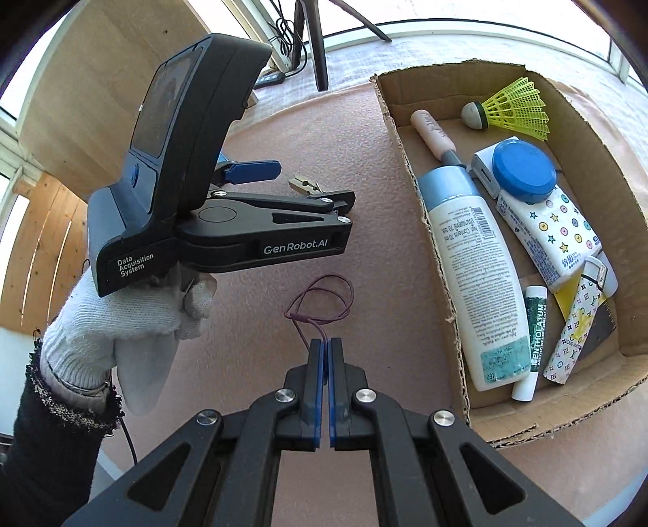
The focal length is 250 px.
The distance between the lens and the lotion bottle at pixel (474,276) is 12.2 cm.
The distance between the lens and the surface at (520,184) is 11.1 cm.
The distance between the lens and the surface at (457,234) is 13.1 cm.
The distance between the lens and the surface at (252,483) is 4.1 cm.
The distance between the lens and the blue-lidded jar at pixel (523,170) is 11.1 cm.
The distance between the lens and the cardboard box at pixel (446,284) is 9.8 cm.
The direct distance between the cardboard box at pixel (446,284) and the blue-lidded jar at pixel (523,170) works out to 10.4 cm.
